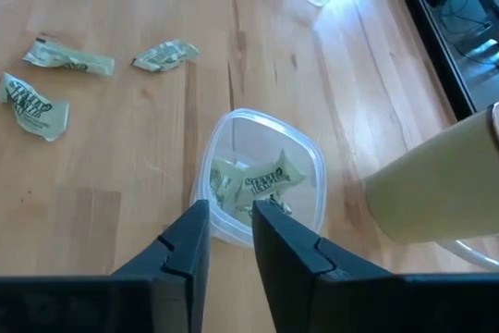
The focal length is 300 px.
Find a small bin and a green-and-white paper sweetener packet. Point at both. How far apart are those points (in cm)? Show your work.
Small bin: pixel (250, 137), depth ≈ 22.7 cm
Green-and-white paper sweetener packet: pixel (41, 114), depth ≈ 20.3 cm
Difference across the image ≈ 14.6 cm
Depth difference = 22.7 − 20.3 = 2.4 cm
Total distance = √(difference across the image² + depth difference²) = √(14.6² + 2.4²) = 14.8 cm
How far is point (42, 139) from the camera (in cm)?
20.4
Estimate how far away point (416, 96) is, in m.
0.41
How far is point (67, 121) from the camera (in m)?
0.22
